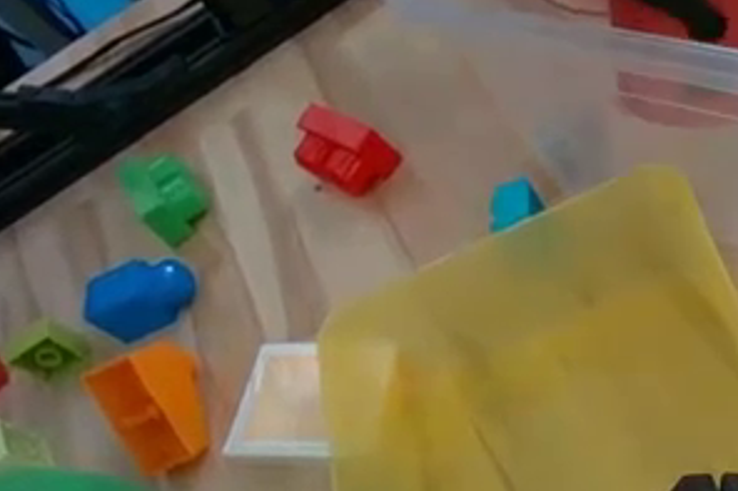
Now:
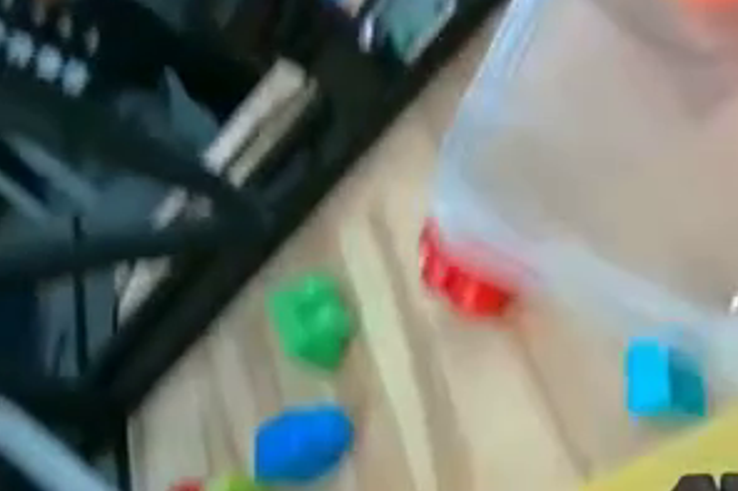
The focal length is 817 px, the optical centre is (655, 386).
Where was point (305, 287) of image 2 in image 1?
[160, 164]
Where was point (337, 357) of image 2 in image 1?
[184, 231]
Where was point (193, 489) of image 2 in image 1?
out of view
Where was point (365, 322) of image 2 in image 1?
[219, 203]
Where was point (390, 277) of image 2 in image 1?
[251, 169]
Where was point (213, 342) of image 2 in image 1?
[23, 229]
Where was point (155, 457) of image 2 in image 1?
out of view
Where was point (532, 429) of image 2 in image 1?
[389, 277]
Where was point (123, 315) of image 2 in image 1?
out of view
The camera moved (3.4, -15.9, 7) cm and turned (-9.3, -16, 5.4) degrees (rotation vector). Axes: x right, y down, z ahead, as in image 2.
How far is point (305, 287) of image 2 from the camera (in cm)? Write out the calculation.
Match in image 1: (160, 164)
Lens distortion: small
Corrected for the turn = (160, 164) rotated by (9.3, 16, -5.4) degrees = (394, 86)
Shift in y = 86 − 287 = -201 px
Pixels from centre = 86 − 386 = -300 px
Depth = (focal length × move down − pixels from centre × move ahead) / shift = (817 × (-15.9) − (-300) × 7) / (-201) = (-12990.3 − (-2100)) / (-201) = -10890.3 / (-201) = 54.2 cm
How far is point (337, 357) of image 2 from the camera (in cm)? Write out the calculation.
Match in image 1: (184, 231)
Lens distortion: small
Corrected for the turn = (184, 231) rotated by (9.3, 16, -5.4) degrees = (423, 146)
Shift in y = 146 − 357 = -211 px
Pixels from centre = 146 − 386 = -240 px
Depth = (focal length × move down − pixels from centre × move ahead) / shift = (817 × (-15.9) − (-240) × 7) / (-211) = (-12990.3 − (-1680)) / (-211) = -11310.3 / (-211) = 53.6 cm
